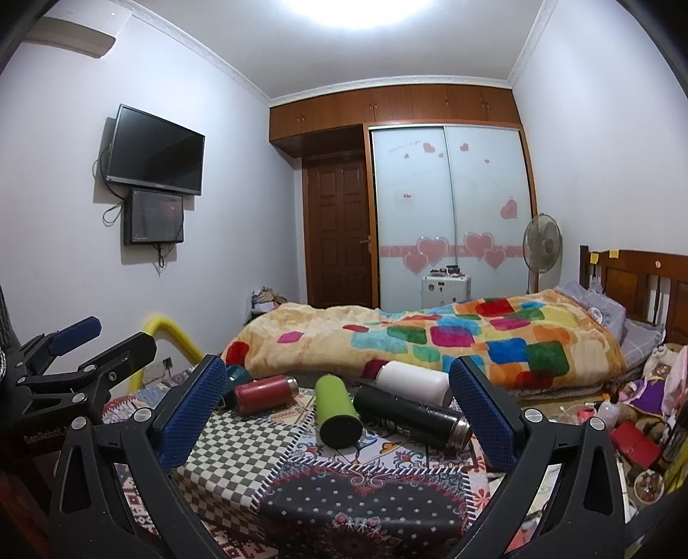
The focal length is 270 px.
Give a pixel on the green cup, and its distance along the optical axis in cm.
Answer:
[336, 411], 36.6 cm

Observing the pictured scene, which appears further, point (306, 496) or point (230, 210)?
point (230, 210)

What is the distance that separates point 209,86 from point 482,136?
2394 mm

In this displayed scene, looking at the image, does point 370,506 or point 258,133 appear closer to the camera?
point 370,506

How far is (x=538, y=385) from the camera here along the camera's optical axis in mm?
616

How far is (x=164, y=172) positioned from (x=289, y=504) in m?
1.617

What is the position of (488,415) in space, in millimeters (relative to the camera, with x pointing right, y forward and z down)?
(53, 74, 45)

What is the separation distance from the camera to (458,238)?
212.7 cm

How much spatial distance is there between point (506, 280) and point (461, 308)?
4.053 ft

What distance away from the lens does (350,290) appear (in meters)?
3.097

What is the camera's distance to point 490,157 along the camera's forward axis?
6.293ft

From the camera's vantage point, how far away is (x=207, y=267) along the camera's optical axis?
172.7 cm

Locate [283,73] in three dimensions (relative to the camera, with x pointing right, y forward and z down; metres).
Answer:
(-0.500, 1.880, -1.989)

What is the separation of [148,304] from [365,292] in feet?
7.514

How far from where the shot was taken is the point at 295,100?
2333 mm

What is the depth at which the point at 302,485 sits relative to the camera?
27.5cm

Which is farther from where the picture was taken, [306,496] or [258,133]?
[258,133]

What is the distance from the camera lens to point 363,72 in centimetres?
191.8
